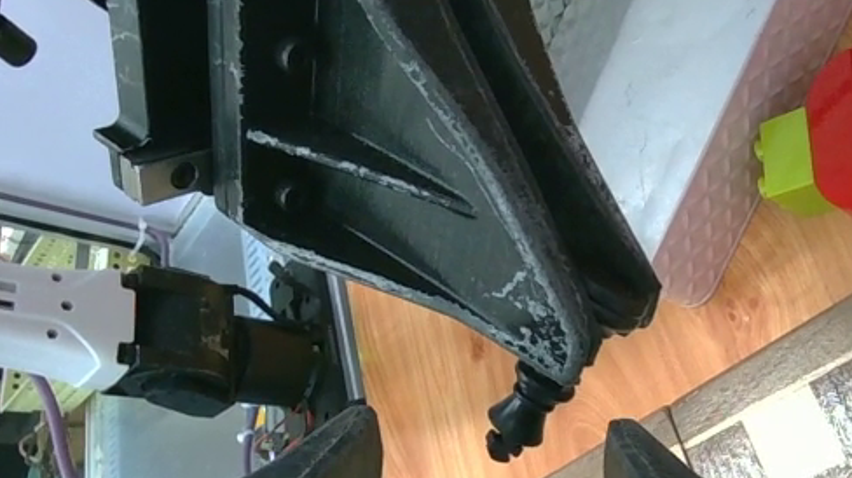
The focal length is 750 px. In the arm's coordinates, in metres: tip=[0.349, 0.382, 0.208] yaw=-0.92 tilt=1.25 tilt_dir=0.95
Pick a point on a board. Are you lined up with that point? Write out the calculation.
Board: pixel (817, 428)
Going straight down, the gripper lands at: (507, 428)
Error right in the picture ≈ 0.001 m
Error up in the picture ≈ 0.016 m
Picture right, in the arm's axes = (cos(yaw), sin(yaw)) = (cos(-0.92), sin(-0.92)) = (0.606, -0.796)
Picture up, in the arm's axes = (-sin(yaw), cos(yaw)) = (0.796, 0.606)
Move = error right · picture right + error up · picture up = 0.001 · (0.606, -0.796) + 0.016 · (0.796, 0.606) = (0.013, 0.009) m
Goal = tip + move = (0.349, 0.382) + (0.013, 0.009) = (0.362, 0.391) m
Length of the move = √(0.013² + 0.009²) = 0.016 m
Lined up (within 0.02 m)? 0.016 < 0.02, so yes
